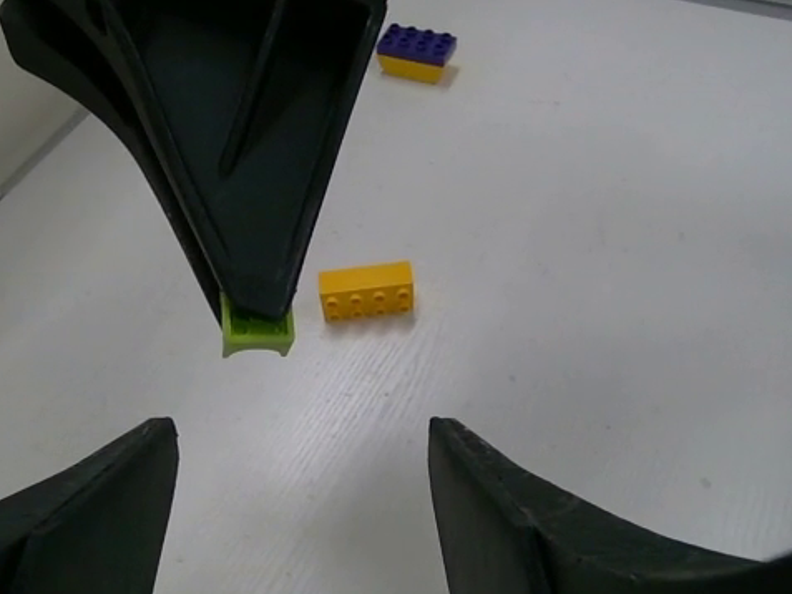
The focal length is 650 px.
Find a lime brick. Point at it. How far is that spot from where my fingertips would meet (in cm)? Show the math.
Where the fingertips would meet: at (298, 431), depth ~ 14.9 cm
Lime brick: at (256, 329), depth ~ 15.3 cm
Forward = object depth - fingertip depth = 15.3 - 14.9 = 0.4 cm
Right of the fingertips ~ -1.0 cm
Down from the fingertips ~ -2.4 cm
Total distance = sqrt(forward**2 + right**2 + down**2) = sqrt(0.4**2 + (-1.0)**2 + (-2.4)**2) = 2.6 cm
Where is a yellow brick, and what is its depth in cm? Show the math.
Pixel: (367, 292)
Edges: (319, 297), (412, 287)
Size in pixels = sqrt((412 - 319)**2 + (297 - 287)**2) = 94 px
True size ~ 6.2 cm
Depth = focal length * true size / size in pixels = 650 * 6.2 / 94 = 42.9 cm
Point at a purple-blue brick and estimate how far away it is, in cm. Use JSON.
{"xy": [417, 40], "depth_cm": 56.5}
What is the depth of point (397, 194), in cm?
51.1
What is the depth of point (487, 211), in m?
0.49
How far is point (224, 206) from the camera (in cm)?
15.0
